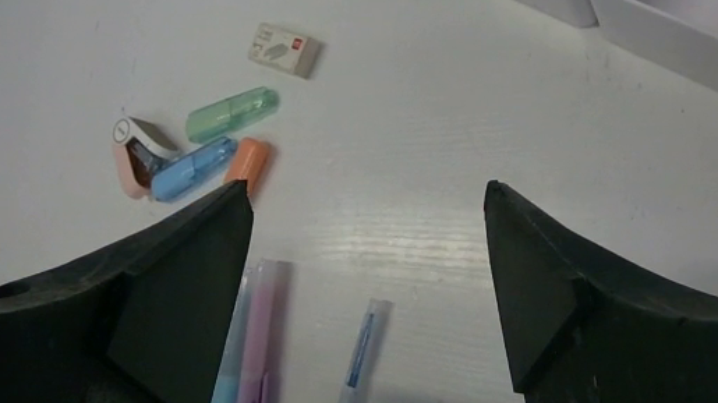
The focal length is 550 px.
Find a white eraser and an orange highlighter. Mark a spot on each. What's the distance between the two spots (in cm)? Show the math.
White eraser: pixel (283, 50), depth ≈ 41.4 cm
Orange highlighter: pixel (253, 155), depth ≈ 40.1 cm
Difference across the image ≈ 8.1 cm
Depth difference = 41.4 − 40.1 = 1.3 cm
Straight-line distance = √(difference across the image² + depth difference²) = √(8.1² + 1.3²) = 8.2 cm
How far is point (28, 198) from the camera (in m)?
0.543
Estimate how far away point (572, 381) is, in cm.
7.8
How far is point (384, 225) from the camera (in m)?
0.355
